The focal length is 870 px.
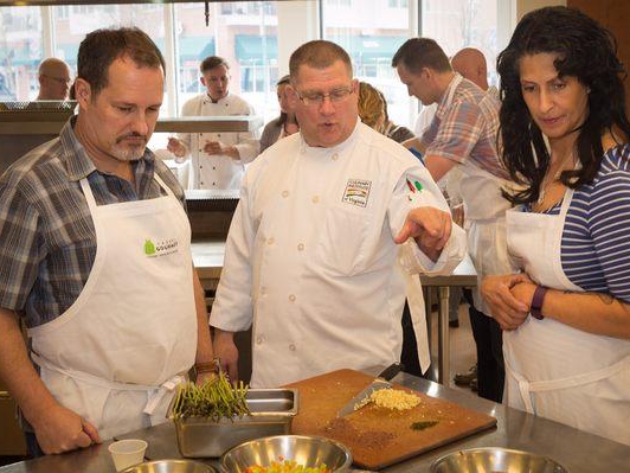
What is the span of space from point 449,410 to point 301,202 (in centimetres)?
75

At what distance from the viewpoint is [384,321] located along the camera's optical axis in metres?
2.28

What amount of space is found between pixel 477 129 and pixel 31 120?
6.25 feet

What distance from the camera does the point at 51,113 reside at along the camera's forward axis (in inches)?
148

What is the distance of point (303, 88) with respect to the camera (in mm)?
2280

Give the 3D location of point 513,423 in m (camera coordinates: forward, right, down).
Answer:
(1.78, 0.41, 0.38)

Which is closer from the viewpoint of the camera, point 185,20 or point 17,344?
point 17,344

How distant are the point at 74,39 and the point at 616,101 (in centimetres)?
735

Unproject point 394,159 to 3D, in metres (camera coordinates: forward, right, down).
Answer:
(2.30, 0.21, -0.20)

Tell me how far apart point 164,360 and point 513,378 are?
80 centimetres

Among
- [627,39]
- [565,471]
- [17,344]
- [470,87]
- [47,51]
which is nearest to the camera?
[565,471]

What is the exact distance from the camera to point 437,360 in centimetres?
348

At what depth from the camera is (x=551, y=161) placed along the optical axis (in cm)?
203

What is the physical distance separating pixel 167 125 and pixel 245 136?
109 inches

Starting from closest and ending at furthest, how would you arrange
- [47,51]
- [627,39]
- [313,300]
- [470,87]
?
[313,300] < [470,87] < [627,39] < [47,51]

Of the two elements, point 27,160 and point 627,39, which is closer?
point 27,160

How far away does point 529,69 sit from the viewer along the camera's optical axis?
189 cm

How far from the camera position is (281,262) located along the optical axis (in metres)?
2.28

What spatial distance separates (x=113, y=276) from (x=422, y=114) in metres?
4.30

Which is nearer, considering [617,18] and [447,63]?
[447,63]

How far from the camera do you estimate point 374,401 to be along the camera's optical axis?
1840 millimetres

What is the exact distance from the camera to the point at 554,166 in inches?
78.5

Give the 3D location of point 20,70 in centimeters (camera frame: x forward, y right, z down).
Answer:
(834, -282, -159)
